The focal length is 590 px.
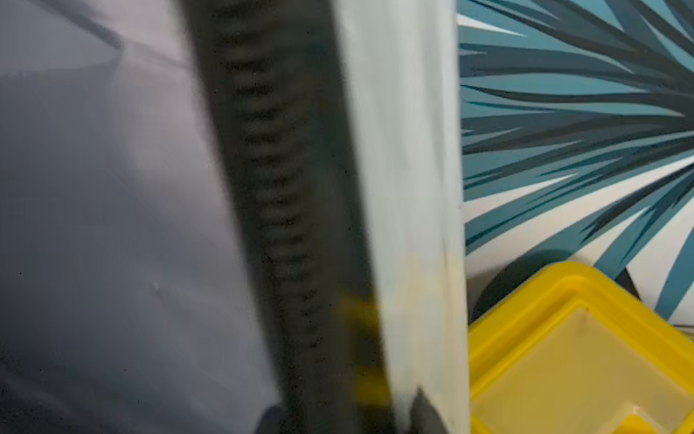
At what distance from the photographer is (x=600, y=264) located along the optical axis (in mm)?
415

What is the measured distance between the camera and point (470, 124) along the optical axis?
34.6 cm

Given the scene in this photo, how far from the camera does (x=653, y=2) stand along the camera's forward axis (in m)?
0.290

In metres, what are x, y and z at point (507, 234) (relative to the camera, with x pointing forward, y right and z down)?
(0.402, 0.107, 0.008)

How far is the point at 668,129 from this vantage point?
1.121ft

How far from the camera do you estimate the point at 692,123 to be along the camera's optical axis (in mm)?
338

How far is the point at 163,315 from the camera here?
9.73 inches

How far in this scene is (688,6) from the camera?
0.291 meters

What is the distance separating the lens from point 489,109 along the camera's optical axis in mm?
338

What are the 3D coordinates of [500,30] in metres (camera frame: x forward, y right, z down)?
(0.305, 0.083, -0.094)

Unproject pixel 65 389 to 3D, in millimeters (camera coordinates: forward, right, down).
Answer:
(338, -152, 83)

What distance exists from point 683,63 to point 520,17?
9.5 centimetres

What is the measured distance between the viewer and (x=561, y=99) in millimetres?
332
